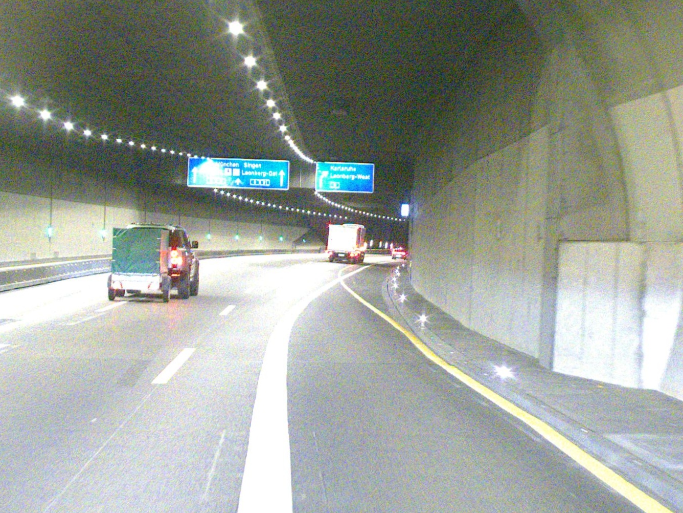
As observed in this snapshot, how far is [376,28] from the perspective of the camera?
29168 millimetres

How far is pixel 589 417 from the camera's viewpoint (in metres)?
14.9

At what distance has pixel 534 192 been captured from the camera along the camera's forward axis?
80.4 ft

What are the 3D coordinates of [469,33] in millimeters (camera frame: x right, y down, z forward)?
(2130, -3693, 29274)

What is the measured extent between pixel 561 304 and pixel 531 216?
399cm

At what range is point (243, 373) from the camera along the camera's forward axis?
19.8 metres

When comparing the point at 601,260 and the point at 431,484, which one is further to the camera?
the point at 601,260

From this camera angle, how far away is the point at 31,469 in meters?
11.4

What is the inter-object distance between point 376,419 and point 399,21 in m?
14.1

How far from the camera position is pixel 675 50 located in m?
16.9

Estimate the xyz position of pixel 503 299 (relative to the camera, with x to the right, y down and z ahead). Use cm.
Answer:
(260, 68, 2825)

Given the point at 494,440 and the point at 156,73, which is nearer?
the point at 494,440

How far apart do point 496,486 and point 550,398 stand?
5852mm

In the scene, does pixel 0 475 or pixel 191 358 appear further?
pixel 191 358

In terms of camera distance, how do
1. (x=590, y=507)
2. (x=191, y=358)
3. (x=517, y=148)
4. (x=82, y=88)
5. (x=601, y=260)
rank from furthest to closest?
(x=82, y=88)
(x=517, y=148)
(x=191, y=358)
(x=601, y=260)
(x=590, y=507)

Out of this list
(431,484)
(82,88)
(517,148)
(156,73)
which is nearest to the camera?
(431,484)

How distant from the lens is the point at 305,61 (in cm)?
3501

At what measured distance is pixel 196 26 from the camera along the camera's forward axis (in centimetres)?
2979

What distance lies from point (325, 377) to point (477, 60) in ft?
49.7

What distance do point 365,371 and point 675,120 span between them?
491 cm

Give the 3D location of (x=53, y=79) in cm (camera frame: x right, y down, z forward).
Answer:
(-692, -421, 4195)

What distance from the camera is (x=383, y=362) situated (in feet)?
72.5

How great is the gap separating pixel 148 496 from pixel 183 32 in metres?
21.1
